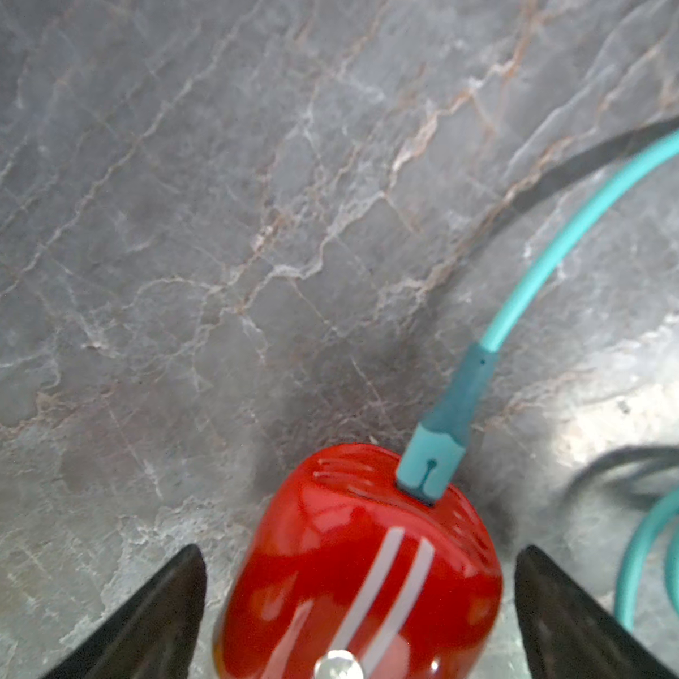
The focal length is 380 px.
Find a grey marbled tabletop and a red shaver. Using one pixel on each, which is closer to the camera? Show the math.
Grey marbled tabletop: at (116, 236), depth ≈ 9.5 cm
Red shaver: at (339, 529), depth ≈ 7.4 cm
Comparison: 7.4 < 9.5
Closer to the camera: red shaver
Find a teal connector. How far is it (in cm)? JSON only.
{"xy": [440, 452], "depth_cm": 7.7}
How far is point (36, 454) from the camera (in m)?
0.118
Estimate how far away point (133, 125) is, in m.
0.088
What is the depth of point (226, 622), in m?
0.085
